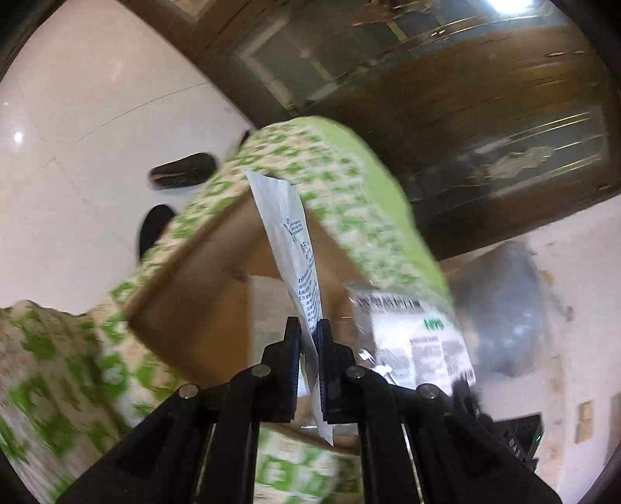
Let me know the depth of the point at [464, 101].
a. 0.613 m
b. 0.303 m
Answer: a
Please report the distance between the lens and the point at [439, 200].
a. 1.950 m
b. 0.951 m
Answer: b
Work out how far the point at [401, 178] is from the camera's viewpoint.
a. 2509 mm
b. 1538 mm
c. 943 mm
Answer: c
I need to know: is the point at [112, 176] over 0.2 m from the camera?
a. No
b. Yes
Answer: b
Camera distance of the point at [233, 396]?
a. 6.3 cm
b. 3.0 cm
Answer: a
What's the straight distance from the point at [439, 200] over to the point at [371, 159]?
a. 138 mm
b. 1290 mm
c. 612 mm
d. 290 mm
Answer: c
